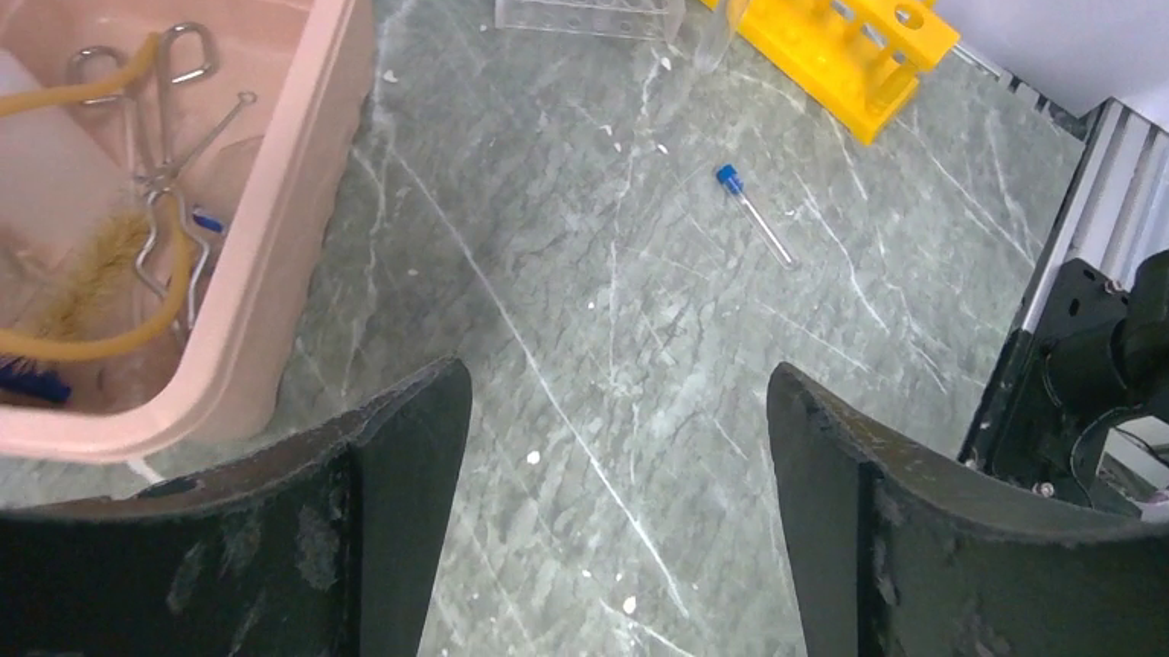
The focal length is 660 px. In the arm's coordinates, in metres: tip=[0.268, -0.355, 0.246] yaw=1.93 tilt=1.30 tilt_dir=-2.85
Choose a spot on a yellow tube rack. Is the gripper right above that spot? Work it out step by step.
Yellow tube rack: at (837, 23)
Going straight down, the gripper lands at: (540, 491)
Offset right in the picture ≈ 0.199 m
Offset up in the picture ≈ 0.347 m
Picture right, in the arm's axes = (cos(yaw), sin(yaw)) = (cos(1.93), sin(1.93)) = (-0.352, 0.936)
Picture up, in the arm's axes = (-sin(yaw), cos(yaw)) = (-0.936, -0.352)
Move = offset right × picture right + offset up × picture up = 0.199 × (-0.352, 0.936) + 0.347 × (-0.936, -0.352) = (-0.395, 0.064) m
Goal = tip + move = (0.268, -0.355) + (-0.395, 0.064) = (-0.127, -0.291) m
Distance to move = √((-0.395)² + 0.064²) = 0.400 m
Lined up (within 0.02 m)? 0.400 ≥ 0.02, so no
